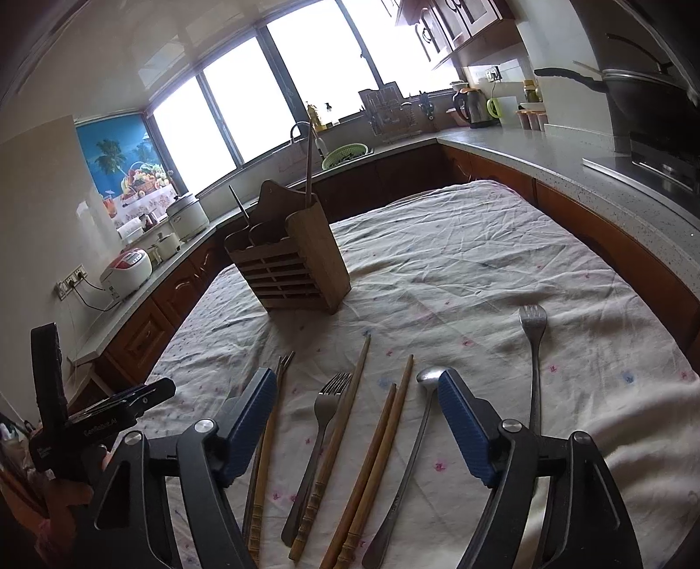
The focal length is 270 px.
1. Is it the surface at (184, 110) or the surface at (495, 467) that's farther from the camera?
surface at (184, 110)
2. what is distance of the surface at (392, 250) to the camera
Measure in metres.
0.43
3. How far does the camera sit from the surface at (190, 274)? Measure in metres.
1.27
